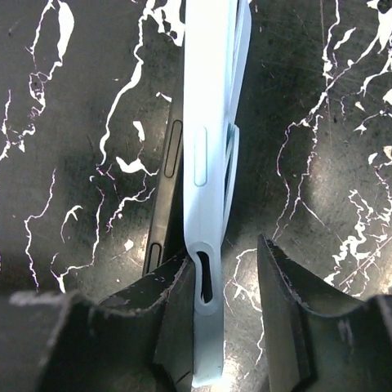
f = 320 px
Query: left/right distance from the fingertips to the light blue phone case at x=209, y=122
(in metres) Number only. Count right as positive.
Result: -0.005
